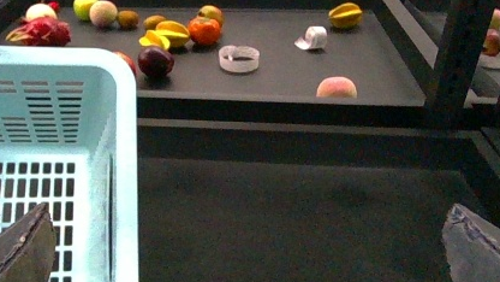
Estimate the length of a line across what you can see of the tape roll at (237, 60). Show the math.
Real size ≈ 9.7 cm
Opposite edges: (218, 59), (259, 59)
Apparent size = 259 - 218 = 41 px
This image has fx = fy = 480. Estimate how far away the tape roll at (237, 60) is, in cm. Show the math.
Depth = focal length · real size / apparent size = 480 · 9.7 / 41 = 113.6 cm
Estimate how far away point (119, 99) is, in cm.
40.7
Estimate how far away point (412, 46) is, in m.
1.10
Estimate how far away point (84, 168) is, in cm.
55.0
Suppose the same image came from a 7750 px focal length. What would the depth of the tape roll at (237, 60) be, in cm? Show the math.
Depth = focal length · real size / apparent size = 7750 · 9.7 / 41 = 1833.5 cm
